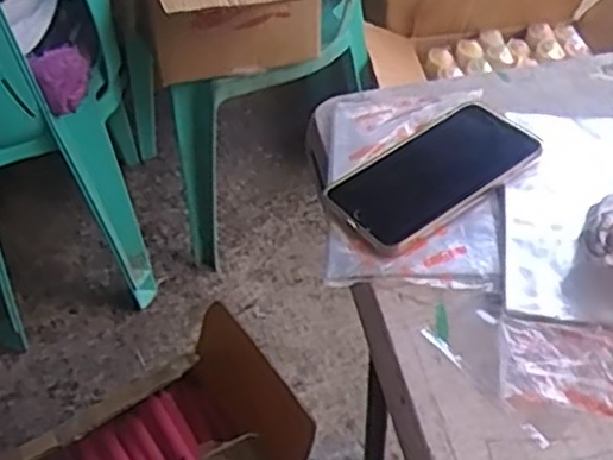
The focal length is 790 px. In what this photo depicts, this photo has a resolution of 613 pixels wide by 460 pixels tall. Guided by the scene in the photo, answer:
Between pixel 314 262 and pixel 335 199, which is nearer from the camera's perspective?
pixel 335 199

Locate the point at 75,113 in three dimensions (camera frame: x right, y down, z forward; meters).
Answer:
(-0.344, -0.173, 1.160)

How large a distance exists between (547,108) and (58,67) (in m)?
0.692

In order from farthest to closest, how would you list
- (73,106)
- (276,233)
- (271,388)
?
(276,233)
(73,106)
(271,388)

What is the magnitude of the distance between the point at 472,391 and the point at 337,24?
2.990 ft

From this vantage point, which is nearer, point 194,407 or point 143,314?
point 194,407

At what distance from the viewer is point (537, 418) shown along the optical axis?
45.0 centimetres

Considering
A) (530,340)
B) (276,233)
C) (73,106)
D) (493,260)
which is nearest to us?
(530,340)

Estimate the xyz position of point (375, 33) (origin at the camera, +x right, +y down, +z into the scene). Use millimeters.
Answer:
(137, -386, 1544)

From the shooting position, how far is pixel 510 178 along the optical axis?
1.891 ft

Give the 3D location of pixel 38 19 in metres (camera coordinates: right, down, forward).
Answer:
(-0.358, -0.281, 1.038)

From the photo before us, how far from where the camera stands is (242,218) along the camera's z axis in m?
1.562

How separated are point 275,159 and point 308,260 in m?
0.297

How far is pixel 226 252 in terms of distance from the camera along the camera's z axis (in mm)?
1512

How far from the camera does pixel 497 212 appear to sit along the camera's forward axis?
0.561 metres

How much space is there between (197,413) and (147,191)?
70.6 centimetres

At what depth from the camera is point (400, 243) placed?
0.537m

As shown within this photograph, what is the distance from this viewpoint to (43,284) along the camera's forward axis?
1.458m

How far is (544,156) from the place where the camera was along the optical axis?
0.604 m

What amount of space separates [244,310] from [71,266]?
0.351 metres

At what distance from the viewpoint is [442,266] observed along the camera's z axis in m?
0.529

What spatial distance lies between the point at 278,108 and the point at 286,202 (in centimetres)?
26.5

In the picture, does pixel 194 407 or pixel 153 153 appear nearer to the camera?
pixel 194 407
